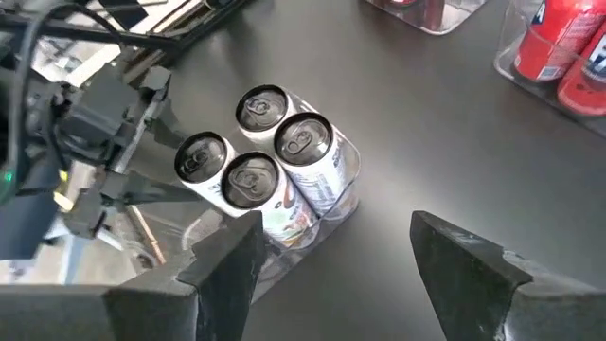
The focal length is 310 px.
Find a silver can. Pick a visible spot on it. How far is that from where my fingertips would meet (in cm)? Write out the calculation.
Where the fingertips would meet: at (338, 226), depth ≈ 10.9 cm
Silver can: at (308, 142), depth ≈ 26.8 cm
Ahead = object depth − fingertip depth = 26.8 − 10.9 = 15.9 cm
Right of the fingertips ≈ -1.1 cm
Down from the fingertips ≈ -4.5 cm
Total distance = √(ahead² + right² + down²) = √(15.9² + (-1.1)² + (-4.5)²) = 16.6 cm
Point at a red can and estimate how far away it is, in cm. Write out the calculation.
Pixel: (566, 19)
Edges: (534, 17), (580, 51)
Apparent size = √((580 − 534)² + (51 − 17)²) = 57 px
Actual size ≈ 6.3 cm
Distance from the camera = focal length × actual size / apparent size = 310 × 6.3 / 57 = 34.3 cm
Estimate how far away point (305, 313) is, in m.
0.362
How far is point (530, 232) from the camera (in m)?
0.337
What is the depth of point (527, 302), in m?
0.056
